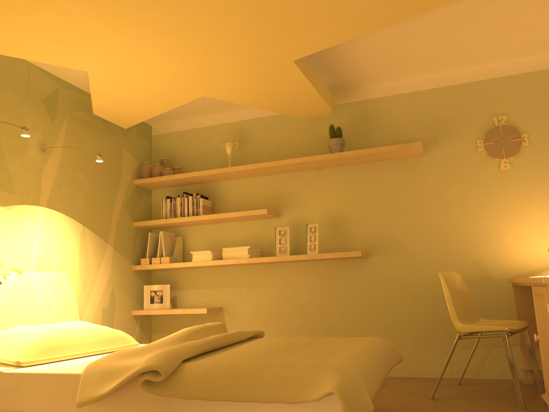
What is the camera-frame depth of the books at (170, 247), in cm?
439.5
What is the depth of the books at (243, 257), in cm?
414.2
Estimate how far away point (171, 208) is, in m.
4.45
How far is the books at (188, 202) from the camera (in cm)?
439.6
